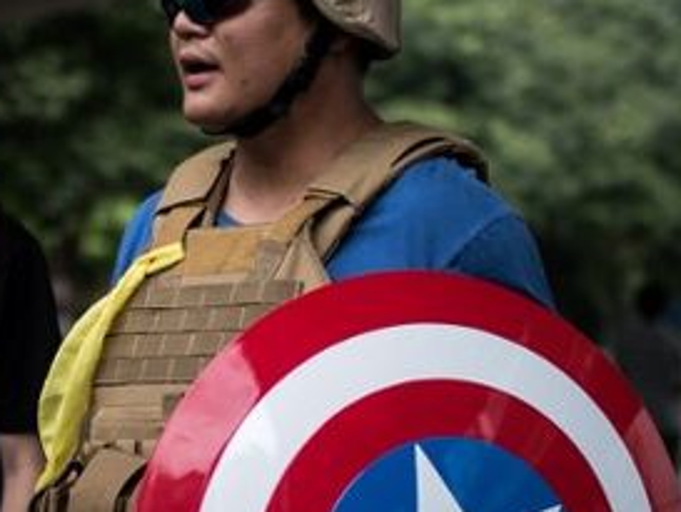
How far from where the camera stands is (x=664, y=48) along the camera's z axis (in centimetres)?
5036

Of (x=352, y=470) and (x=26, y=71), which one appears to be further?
(x=26, y=71)

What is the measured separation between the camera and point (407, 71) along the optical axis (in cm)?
4269

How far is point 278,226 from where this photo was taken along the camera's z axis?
2.21 metres

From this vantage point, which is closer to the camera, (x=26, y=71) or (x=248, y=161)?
(x=248, y=161)

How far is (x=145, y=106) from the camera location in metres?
25.8

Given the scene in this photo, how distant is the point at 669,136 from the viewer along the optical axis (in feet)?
157

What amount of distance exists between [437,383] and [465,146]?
14.3 inches

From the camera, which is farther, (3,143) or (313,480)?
(3,143)

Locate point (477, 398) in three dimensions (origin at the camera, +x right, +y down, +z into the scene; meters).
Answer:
(0.14, 0.15, 2.02)

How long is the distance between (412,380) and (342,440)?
0.32 ft

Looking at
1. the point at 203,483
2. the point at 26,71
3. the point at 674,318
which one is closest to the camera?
the point at 203,483

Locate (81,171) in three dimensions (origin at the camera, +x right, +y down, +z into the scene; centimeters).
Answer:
(-337, -111, 2517)

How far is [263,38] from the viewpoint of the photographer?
2.29 metres

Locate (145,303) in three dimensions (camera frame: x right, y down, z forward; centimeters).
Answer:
(-23, 6, 228)

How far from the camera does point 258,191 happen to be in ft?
7.72

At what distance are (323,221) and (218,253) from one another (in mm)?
133

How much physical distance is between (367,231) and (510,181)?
4003 cm

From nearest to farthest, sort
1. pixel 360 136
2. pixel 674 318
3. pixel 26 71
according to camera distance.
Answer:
pixel 360 136 → pixel 26 71 → pixel 674 318

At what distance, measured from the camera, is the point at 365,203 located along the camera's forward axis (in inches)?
86.6

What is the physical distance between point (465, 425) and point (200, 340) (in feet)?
1.14

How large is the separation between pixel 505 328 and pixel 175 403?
1.29ft

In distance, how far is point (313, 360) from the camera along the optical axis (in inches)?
79.6
